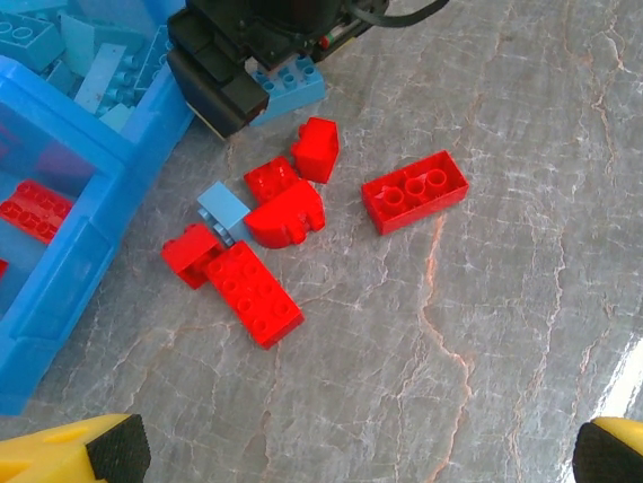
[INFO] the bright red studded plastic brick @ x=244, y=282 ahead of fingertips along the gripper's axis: 7 inches
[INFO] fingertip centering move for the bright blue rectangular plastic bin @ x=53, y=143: 7 inches to the left, 1 inch up
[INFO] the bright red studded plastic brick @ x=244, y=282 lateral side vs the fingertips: left
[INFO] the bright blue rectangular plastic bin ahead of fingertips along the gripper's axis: 7 inches
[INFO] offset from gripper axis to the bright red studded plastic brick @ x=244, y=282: 3 inches to the left, 2 inches down
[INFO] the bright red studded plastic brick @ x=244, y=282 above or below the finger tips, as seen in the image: above
